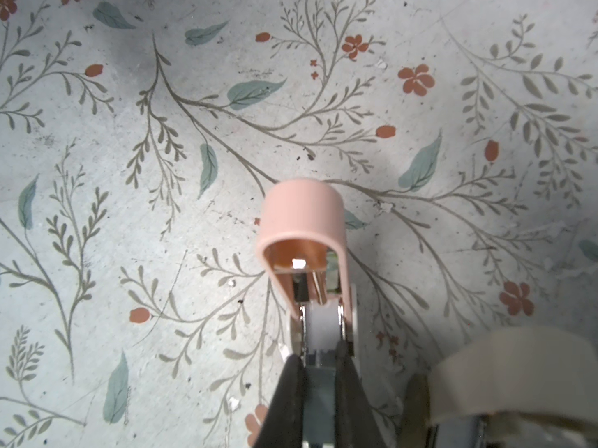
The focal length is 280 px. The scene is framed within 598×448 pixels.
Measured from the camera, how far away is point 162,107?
0.156 metres

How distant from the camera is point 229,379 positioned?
5.26 inches

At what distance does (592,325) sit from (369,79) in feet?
0.463

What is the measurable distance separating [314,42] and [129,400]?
0.624 ft

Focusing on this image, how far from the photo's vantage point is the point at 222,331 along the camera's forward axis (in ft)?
0.448

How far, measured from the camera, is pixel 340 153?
13.4cm

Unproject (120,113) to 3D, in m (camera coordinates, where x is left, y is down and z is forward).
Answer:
(0.098, -0.058, 0.161)

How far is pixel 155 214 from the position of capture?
0.492 ft

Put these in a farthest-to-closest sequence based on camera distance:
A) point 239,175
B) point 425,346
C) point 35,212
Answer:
1. point 35,212
2. point 239,175
3. point 425,346

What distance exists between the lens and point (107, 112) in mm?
162

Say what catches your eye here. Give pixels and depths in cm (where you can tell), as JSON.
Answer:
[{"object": "cream stapler", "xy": [517, 374], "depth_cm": 5.7}, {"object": "small pink stapler", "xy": [301, 212]}]

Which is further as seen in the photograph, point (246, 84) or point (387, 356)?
point (246, 84)

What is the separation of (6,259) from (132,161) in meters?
0.085

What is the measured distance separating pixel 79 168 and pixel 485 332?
8.59 inches

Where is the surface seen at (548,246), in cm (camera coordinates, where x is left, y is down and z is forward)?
(-10.9, 0.9, 11.3)

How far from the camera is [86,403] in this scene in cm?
14.6

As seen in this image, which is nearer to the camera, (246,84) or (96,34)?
(246,84)

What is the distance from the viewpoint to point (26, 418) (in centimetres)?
15.1
